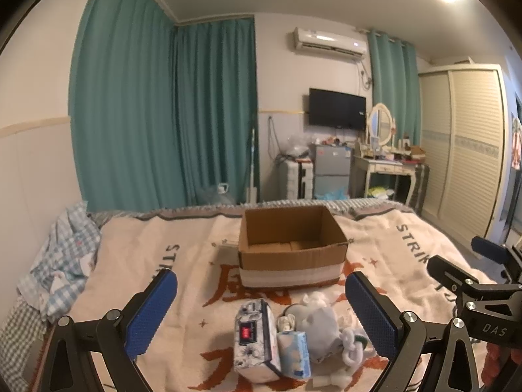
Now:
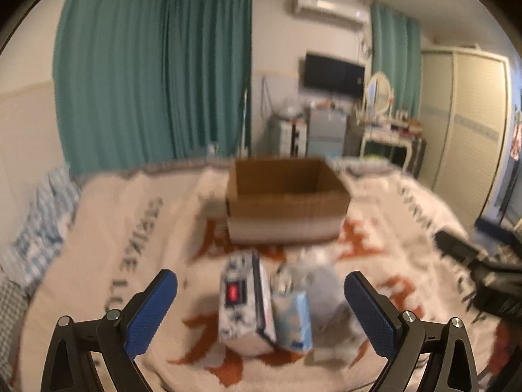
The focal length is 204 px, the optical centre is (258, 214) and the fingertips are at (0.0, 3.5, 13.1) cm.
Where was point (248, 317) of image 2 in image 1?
[258, 351]
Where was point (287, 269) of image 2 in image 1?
[291, 312]
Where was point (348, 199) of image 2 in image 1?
[346, 246]
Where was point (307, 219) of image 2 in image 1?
[309, 266]
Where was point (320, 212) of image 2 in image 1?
[321, 259]
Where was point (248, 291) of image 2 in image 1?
[257, 331]
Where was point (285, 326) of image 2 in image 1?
[288, 359]
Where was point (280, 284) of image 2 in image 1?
[285, 325]
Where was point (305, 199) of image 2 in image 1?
[307, 248]
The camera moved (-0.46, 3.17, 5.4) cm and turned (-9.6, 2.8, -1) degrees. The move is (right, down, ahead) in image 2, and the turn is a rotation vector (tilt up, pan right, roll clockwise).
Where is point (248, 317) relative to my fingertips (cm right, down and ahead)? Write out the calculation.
Same point in image 1: (258, 351)
Lens distortion: too large to triangulate
Depth: about 18.9 cm
Right of the camera: about -1.0 cm
Down from the camera: about 10.4 cm
Offset = (right, down, depth) - fingertips = (-1.0, 10.4, 18.9) - (0.0, 3.5, 13.1) = (-1.0, 6.9, 5.8) cm
Would the fingertips close on that exact spot? no
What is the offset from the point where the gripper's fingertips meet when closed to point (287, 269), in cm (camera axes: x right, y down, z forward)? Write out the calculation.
Same point in image 1: (291, 312)
Lens distortion: small
Corrected for the turn = (291, 312) rotated by (9.6, -2.8, 1) degrees = (278, 273)
Shift in x = 278 - 287 = -9 px, too small to triangulate
Depth: about 30.6 cm
Right of the camera: about 4.4 cm
Down from the camera: about 8.6 cm
Offset = (right, down, depth) - fingertips = (4.4, 8.6, 30.6) - (0.0, 3.5, 13.1) = (4.4, 5.1, 17.5) cm
Would the fingertips close on that exact spot? no
